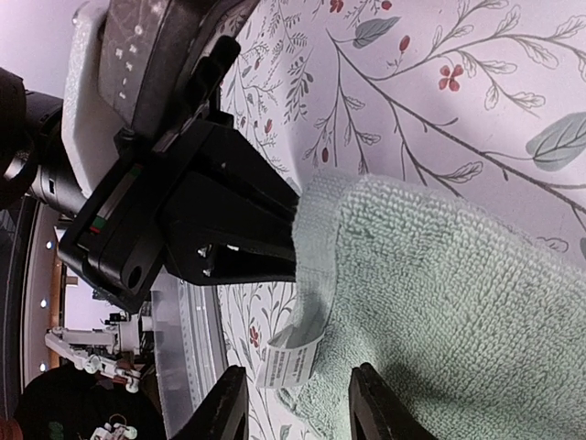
Laterally, the green towel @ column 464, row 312 lies away from the gripper tips by 1.7 inches to the right.
The green towel lies at roughly 2.7 inches from the camera.
